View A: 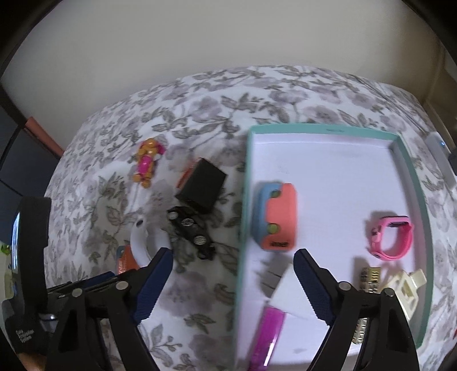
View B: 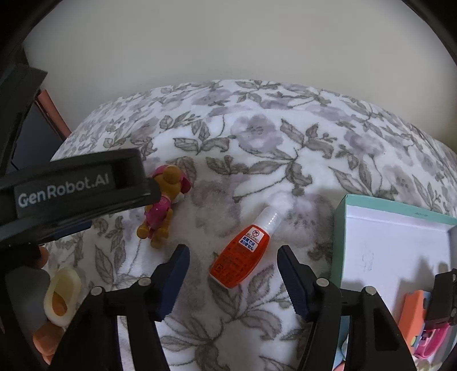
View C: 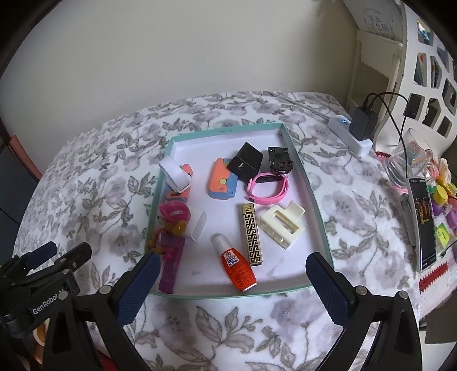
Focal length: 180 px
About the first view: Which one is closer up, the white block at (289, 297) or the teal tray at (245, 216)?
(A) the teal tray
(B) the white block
(B)

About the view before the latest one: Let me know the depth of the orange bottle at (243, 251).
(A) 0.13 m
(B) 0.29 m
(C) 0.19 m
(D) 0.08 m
(A)

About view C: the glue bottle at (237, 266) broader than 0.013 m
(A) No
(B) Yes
(B)

